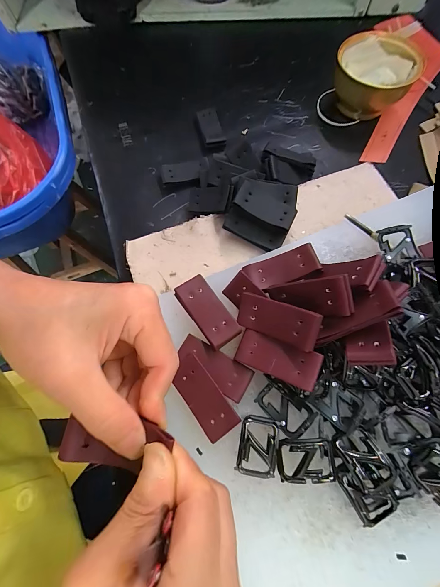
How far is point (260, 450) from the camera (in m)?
0.185
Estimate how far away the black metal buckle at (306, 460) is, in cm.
18.7
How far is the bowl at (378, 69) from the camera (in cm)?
33.9
